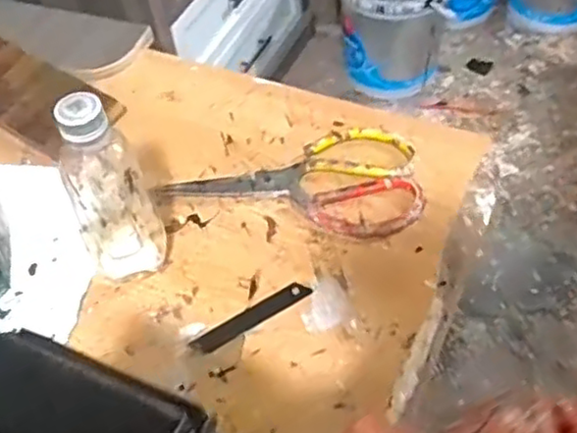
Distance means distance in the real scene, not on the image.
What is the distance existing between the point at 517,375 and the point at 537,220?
39.3cm

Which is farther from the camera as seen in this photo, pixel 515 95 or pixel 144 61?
pixel 515 95

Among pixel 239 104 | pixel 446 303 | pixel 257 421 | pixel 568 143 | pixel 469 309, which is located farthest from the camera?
pixel 568 143

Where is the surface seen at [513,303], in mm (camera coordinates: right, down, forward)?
(473, 184, 1398)

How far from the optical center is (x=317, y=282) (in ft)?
1.717

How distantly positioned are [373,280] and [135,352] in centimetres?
19.0

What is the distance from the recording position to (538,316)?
1.374m

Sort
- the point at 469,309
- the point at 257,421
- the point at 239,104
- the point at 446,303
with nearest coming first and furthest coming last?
the point at 257,421
the point at 446,303
the point at 239,104
the point at 469,309

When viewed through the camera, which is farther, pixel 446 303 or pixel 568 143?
pixel 568 143

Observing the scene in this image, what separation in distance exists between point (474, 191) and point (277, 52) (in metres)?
1.321

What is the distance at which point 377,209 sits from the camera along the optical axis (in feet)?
1.840

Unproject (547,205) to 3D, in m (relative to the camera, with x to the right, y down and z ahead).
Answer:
(0.595, -0.024, 1.535)

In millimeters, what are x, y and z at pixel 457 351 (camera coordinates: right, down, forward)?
(343, 272, 1346)

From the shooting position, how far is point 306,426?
0.457m

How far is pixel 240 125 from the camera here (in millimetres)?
633

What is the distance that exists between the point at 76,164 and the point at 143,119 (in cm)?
21.2

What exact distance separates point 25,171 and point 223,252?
8.29 inches

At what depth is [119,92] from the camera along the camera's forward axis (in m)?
0.650

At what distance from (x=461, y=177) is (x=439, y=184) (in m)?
0.025

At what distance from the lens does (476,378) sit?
1.315 m

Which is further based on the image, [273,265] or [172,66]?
[172,66]

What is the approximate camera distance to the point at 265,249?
0.544m

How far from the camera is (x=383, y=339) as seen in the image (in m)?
0.492
